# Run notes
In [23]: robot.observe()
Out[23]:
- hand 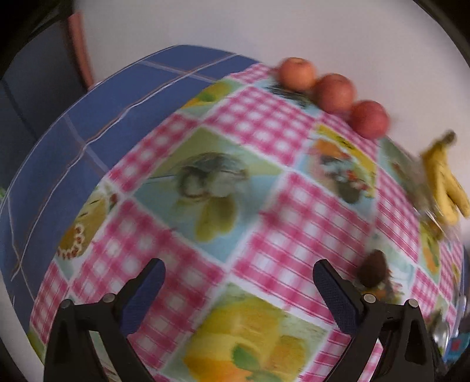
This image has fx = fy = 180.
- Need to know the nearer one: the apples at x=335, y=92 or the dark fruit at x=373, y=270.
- The dark fruit.
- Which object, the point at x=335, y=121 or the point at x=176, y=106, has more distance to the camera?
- The point at x=335, y=121.
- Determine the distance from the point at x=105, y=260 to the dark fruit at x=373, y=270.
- Around 26.0 cm.
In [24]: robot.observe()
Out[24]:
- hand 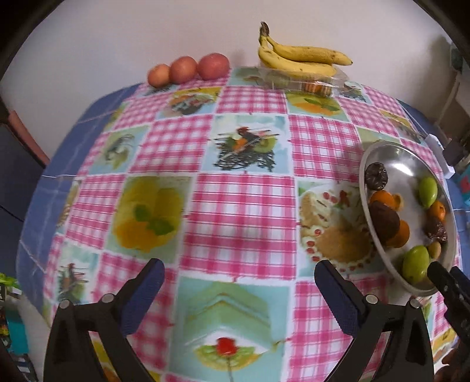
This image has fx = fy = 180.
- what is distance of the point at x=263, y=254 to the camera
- Around 18.0 cm.
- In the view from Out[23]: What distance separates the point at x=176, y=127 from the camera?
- Around 20.1 cm.
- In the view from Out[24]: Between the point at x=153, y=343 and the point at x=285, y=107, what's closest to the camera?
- The point at x=153, y=343.
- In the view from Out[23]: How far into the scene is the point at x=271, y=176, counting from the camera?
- Around 18.5 cm.
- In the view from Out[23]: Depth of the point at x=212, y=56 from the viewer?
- Around 30.3 cm.
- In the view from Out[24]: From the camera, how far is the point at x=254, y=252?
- Around 18.2 cm.
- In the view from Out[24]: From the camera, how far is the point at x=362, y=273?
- Around 15.7 cm.
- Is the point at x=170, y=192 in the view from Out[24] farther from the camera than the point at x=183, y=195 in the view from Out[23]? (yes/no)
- Yes.
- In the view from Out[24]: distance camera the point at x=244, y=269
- Around 17.5 cm.
